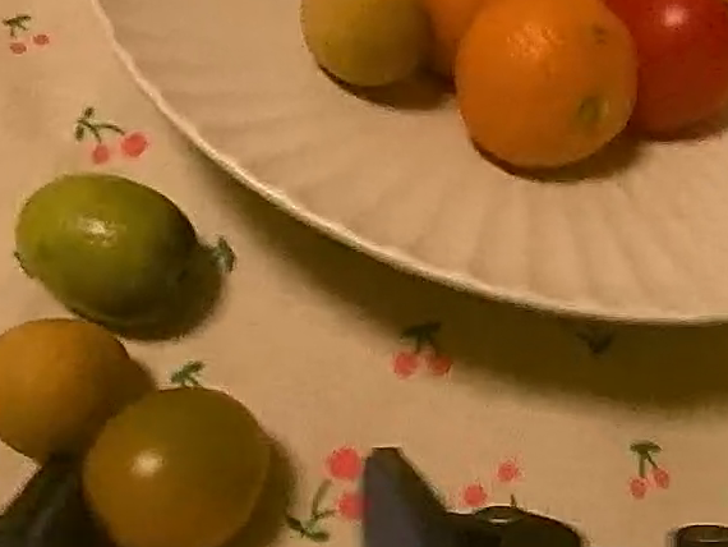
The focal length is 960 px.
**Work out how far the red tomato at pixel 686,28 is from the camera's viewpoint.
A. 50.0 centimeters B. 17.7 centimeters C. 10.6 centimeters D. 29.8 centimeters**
B. 17.7 centimeters

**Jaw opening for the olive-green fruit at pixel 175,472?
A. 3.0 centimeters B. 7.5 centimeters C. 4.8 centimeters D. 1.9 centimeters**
A. 3.0 centimeters

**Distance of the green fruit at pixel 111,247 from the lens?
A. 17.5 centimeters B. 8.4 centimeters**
A. 17.5 centimeters

